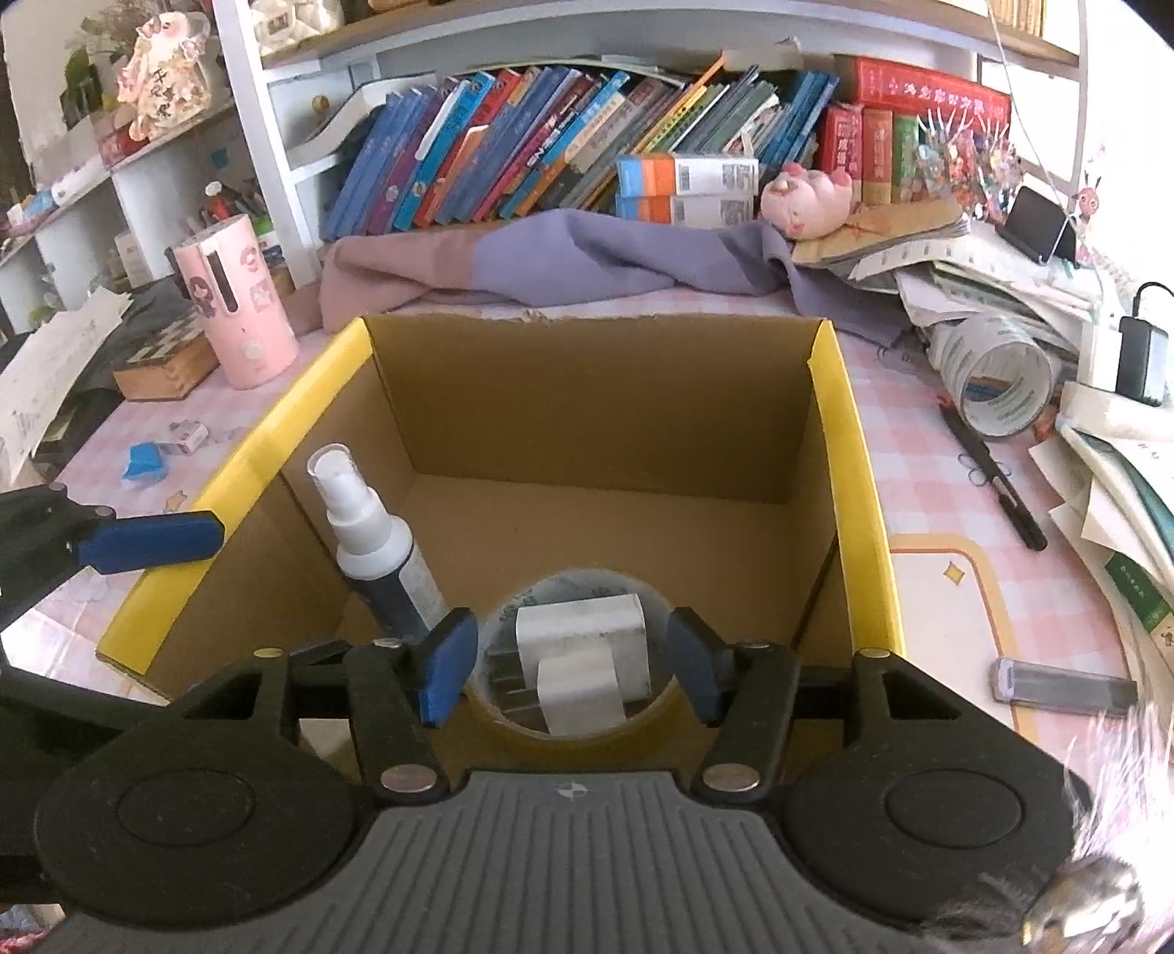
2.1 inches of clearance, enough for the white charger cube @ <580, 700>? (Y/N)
Y
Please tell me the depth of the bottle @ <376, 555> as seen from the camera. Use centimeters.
20.5 centimeters
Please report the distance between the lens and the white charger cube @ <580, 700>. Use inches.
7.4 inches
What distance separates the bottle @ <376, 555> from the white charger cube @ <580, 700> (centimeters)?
9.5 centimeters
